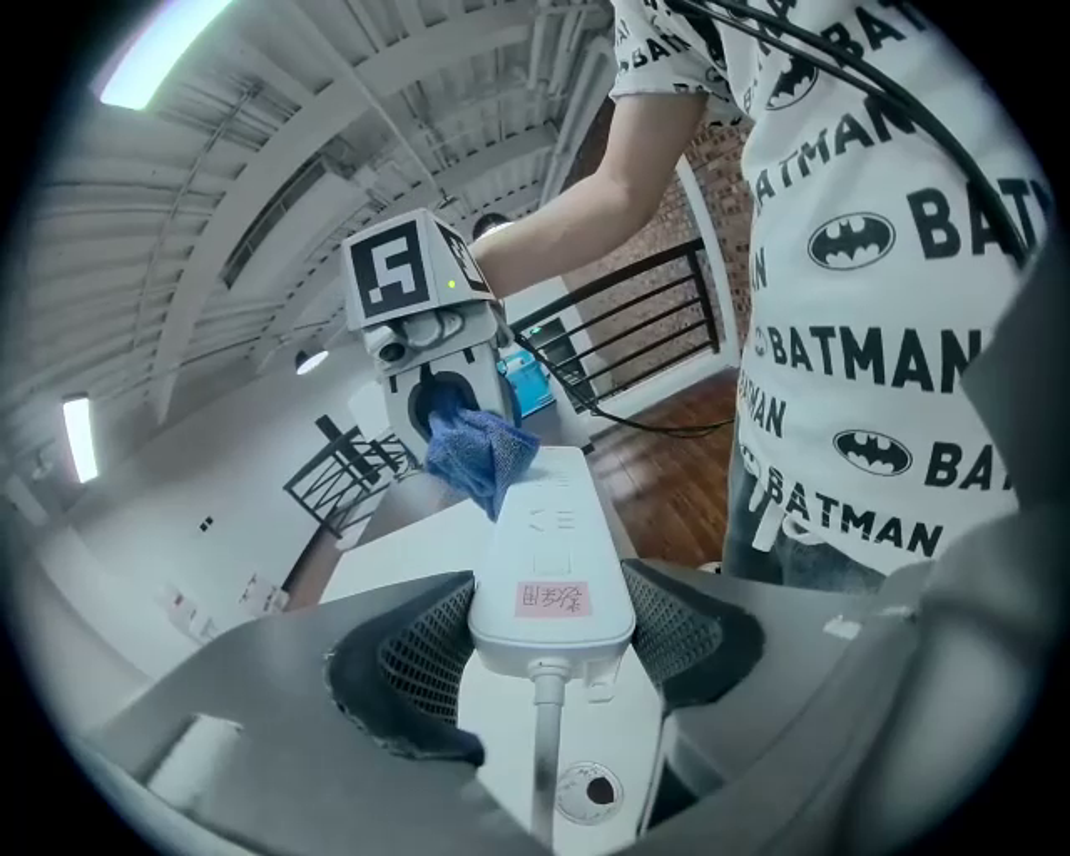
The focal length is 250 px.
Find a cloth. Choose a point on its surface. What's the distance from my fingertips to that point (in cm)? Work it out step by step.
Where the fingertips would meet: pixel (558, 547), depth ≈ 11.0 cm
Cloth: pixel (477, 453), depth ≈ 15.3 cm
Ahead = object depth − fingertip depth = 15.3 − 11.0 = 4.3 cm
Right of the fingertips ≈ -4.8 cm
Down from the fingertips ≈ -4.0 cm
Straight-line distance = √(ahead² + right² + down²) = √(4.3² + (-4.8)² + (-4.0)²) = 7.6 cm
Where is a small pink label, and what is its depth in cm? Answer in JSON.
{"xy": [540, 599], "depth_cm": 8.8}
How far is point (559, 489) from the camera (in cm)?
14.4
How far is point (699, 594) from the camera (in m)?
0.063
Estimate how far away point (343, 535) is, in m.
2.174
